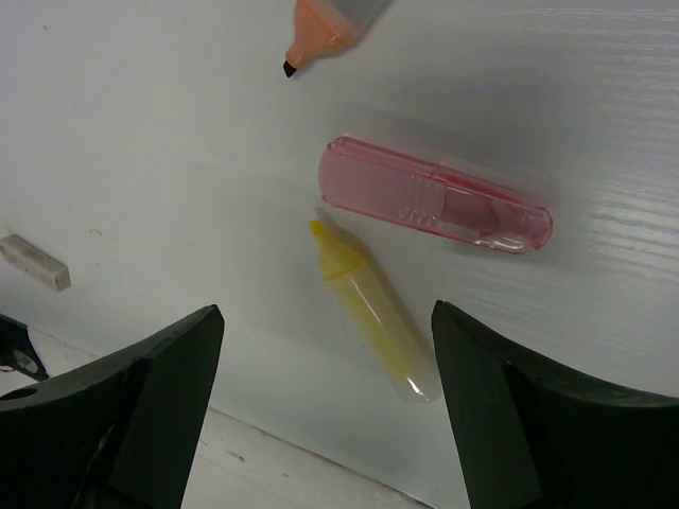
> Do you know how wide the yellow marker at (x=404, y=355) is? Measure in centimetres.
2.0 centimetres.
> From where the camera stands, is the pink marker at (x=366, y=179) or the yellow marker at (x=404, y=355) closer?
The pink marker.
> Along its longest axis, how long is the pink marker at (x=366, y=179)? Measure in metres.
0.089 metres.
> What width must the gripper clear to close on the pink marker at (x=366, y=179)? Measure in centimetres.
2.6 centimetres.
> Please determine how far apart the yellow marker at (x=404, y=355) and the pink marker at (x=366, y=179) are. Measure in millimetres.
87 millimetres.
